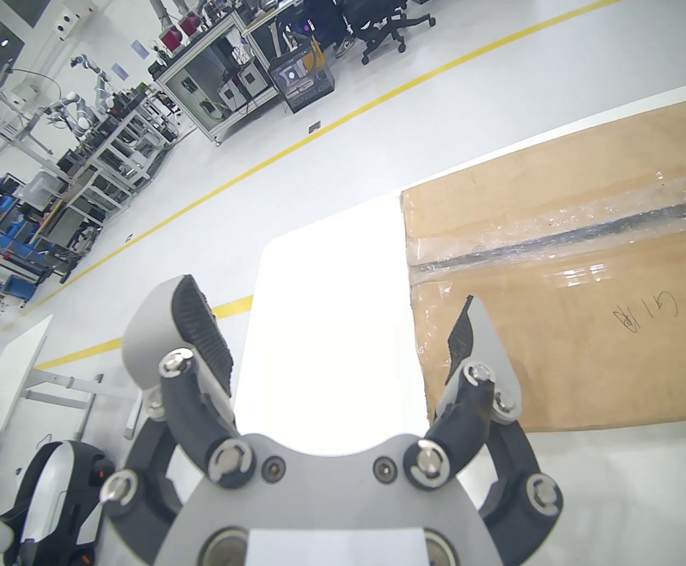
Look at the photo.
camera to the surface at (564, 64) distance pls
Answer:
roughly 130.2 cm
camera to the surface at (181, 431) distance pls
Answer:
roughly 6.6 cm
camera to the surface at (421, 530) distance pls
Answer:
roughly 5.0 cm
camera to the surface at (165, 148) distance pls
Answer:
roughly 434.5 cm
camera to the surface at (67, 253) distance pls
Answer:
roughly 400.3 cm
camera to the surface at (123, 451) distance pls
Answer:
roughly 142.8 cm
